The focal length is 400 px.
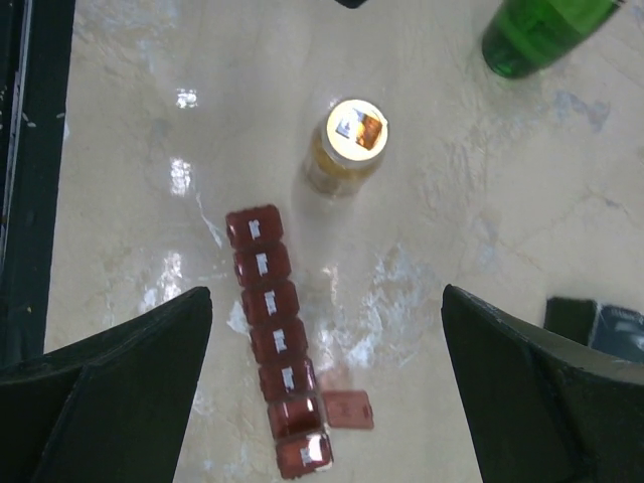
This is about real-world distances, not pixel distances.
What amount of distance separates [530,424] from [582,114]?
0.368 m

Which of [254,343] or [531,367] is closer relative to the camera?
[531,367]

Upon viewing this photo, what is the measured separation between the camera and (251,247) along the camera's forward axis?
0.948 feet

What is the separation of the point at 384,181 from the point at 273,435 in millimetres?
214

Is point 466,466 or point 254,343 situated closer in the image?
point 254,343

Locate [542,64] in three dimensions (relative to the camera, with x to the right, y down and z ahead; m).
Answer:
(0.172, -0.148, 0.317)

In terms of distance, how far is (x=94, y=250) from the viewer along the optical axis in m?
0.297

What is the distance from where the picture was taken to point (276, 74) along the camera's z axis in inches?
12.75

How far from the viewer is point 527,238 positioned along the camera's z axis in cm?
34.3

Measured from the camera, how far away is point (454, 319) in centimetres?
13.4

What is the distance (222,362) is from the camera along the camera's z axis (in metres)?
0.304

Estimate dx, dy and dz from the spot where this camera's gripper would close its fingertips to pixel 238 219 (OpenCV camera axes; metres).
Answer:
(-0.065, -0.038, 0.140)

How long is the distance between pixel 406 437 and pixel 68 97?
37.7cm

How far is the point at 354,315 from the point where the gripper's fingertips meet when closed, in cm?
17.5

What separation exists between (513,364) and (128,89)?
13.09 inches

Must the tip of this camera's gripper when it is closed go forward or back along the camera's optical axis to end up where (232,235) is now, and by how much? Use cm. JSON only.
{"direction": "forward", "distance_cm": 13.9}

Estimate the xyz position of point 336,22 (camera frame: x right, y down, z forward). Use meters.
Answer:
(0.006, -0.191, 0.333)

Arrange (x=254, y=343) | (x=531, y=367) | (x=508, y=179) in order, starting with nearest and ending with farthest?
(x=531, y=367)
(x=254, y=343)
(x=508, y=179)

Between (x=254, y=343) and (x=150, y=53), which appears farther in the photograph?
(x=150, y=53)

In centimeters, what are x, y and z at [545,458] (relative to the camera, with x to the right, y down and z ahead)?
(4.3, 4.2, 7.8)

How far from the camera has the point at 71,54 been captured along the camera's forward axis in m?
0.304

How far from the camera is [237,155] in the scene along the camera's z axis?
316 mm

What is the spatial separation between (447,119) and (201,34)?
216mm

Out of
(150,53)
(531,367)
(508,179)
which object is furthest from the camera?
(508,179)

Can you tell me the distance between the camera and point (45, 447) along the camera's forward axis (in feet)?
0.206

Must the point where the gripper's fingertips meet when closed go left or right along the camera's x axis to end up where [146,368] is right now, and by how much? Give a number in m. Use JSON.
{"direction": "left", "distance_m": 0.043}
